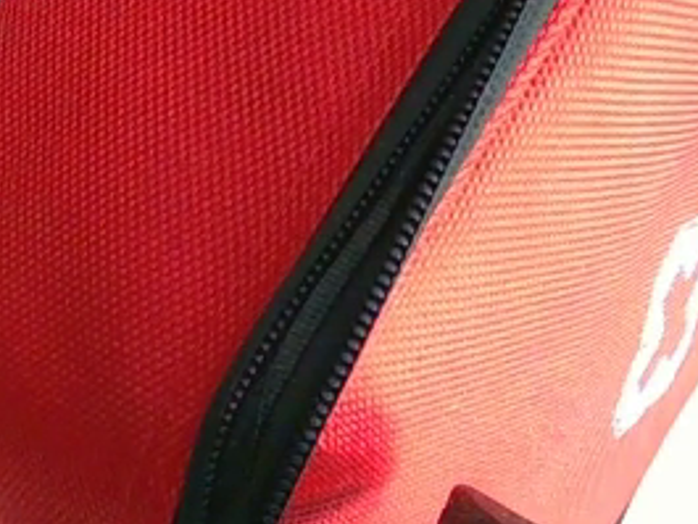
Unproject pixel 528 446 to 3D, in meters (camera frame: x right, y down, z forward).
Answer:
(0.034, 0.036, 0.205)

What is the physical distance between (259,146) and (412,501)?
67 millimetres

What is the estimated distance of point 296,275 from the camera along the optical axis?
0.438ft

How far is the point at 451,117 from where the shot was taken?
0.136 meters

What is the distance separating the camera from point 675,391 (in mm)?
283

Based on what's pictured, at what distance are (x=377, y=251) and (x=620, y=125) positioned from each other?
0.059 metres

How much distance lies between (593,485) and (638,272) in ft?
0.230

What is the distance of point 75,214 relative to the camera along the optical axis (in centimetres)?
14.7

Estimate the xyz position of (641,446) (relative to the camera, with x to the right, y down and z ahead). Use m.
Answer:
(0.075, 0.048, 0.280)

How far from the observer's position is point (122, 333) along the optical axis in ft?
0.462

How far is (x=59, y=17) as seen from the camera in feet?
0.533

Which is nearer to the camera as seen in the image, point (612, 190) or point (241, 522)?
point (241, 522)

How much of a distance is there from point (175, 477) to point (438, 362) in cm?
4.6

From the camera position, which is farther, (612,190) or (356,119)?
(612,190)

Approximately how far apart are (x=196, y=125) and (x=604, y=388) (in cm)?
11.9

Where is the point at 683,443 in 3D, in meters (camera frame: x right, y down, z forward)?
(0.258, 0.144, 0.851)

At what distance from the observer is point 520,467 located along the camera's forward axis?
20.7cm

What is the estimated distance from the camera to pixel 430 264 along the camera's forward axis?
14.6 centimetres

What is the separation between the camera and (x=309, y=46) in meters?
0.147
